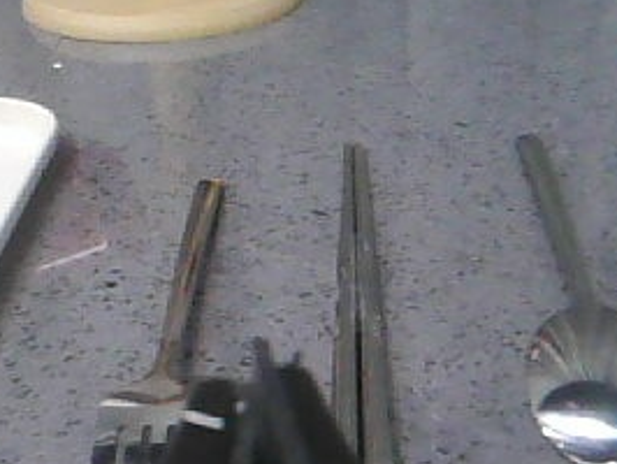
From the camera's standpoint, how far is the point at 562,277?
33.2cm

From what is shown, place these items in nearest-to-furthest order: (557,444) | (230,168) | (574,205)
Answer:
(557,444) < (574,205) < (230,168)

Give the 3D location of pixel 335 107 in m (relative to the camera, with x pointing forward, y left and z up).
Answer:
(0.454, -0.011, 0.050)

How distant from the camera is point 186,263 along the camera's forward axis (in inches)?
13.28

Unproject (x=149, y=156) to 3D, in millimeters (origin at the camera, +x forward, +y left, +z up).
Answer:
(416, 58, 28)

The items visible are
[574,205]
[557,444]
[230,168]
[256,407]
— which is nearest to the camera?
[256,407]

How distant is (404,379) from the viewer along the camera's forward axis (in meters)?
0.290

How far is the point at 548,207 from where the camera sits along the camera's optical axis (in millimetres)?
369

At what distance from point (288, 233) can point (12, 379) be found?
0.341 feet

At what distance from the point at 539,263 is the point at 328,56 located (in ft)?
0.663

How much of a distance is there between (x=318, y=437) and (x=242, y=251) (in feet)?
0.827

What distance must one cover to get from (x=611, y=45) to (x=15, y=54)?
0.273 m

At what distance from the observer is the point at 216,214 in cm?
37.2

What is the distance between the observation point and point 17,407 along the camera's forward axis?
28.2 cm

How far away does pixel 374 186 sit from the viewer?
38.8 cm

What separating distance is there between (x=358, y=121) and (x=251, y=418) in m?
0.344

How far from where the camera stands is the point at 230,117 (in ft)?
1.476

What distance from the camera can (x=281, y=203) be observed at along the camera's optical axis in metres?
0.379

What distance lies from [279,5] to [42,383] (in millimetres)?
326

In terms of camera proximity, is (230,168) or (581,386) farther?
(230,168)

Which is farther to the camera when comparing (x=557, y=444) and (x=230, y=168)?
(x=230, y=168)

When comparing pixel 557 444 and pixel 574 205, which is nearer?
pixel 557 444

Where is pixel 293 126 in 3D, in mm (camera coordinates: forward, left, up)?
(438, 6, 41)
